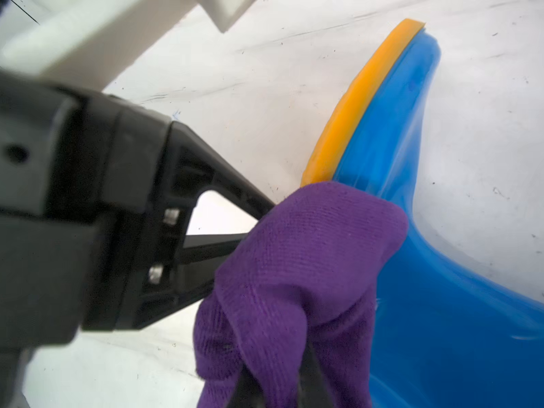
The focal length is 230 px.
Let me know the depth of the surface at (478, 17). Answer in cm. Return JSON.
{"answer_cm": 19.6}

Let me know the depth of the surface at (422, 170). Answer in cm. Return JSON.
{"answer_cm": 17.2}

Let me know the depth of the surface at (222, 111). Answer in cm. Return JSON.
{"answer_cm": 25.6}

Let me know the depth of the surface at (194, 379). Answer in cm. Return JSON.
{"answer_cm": 17.8}

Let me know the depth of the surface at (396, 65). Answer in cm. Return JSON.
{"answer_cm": 12.2}

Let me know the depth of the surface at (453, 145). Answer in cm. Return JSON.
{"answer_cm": 17.0}

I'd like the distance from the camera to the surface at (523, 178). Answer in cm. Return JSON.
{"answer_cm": 15.0}

